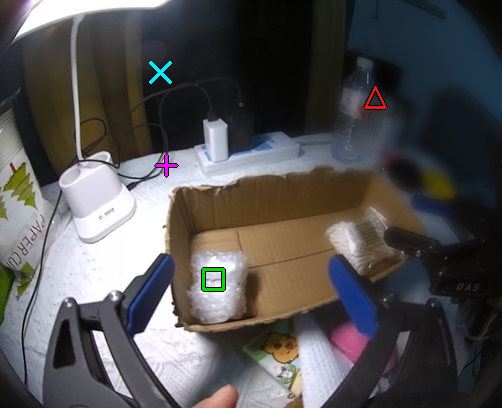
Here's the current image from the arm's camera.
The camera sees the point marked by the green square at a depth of 146 millimetres.
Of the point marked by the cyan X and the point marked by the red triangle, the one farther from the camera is the point marked by the cyan X.
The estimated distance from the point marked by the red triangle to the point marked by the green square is 400 millimetres.
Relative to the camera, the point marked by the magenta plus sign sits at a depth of 321 millimetres.
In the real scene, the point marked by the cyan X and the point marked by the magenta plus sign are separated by 378 millimetres, point to point.
